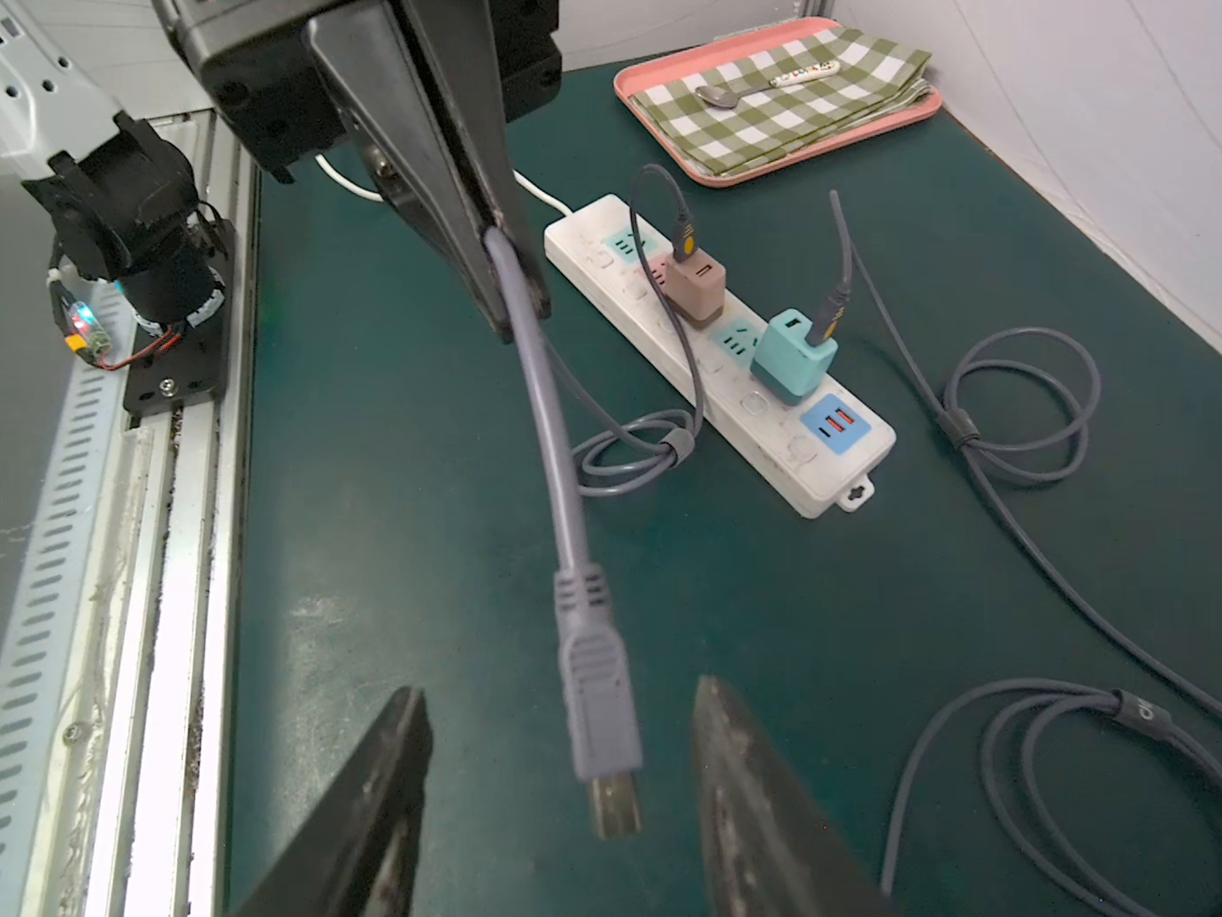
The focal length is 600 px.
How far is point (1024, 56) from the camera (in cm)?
60.7
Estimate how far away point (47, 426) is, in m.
0.446
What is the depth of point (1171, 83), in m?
0.495
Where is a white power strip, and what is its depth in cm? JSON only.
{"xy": [810, 445], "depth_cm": 39.2}
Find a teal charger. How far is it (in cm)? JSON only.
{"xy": [787, 364], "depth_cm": 38.8}
